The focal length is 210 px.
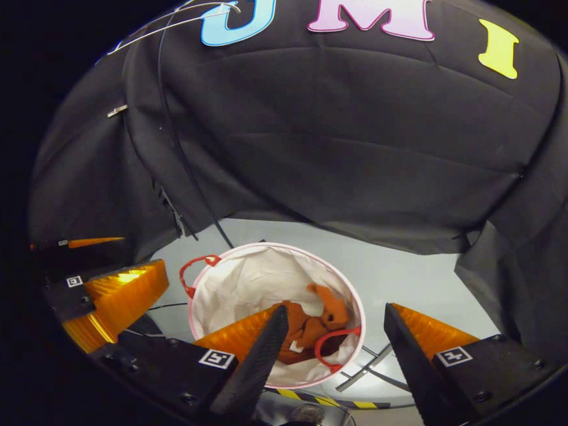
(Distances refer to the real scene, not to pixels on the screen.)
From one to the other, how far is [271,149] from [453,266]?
116.7 centimetres

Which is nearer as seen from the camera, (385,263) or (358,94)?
(358,94)

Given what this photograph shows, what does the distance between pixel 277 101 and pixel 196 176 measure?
1.834 feet

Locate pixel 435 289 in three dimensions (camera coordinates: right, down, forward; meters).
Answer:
(0.764, 0.463, 0.796)

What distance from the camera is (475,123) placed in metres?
0.36

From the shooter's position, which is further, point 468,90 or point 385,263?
point 385,263

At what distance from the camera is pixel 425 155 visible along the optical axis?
1.715 feet

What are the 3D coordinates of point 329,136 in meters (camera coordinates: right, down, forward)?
(0.128, -0.270, 0.589)

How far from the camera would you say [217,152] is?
2.688 ft

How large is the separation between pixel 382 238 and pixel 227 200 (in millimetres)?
801

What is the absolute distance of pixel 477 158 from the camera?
1.464 ft

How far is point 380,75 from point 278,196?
662 mm

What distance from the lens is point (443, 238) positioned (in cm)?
86.4

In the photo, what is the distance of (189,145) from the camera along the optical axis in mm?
787

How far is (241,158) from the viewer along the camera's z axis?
78.8 centimetres

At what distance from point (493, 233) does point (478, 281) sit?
1.130 ft

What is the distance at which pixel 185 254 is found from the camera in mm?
1157

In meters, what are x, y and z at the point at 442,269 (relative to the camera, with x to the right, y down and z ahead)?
(0.851, 0.364, 0.850)

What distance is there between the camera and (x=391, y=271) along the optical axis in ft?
2.97

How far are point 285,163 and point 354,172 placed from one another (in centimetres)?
25.3

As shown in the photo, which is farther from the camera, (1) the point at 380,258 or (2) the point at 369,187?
(1) the point at 380,258
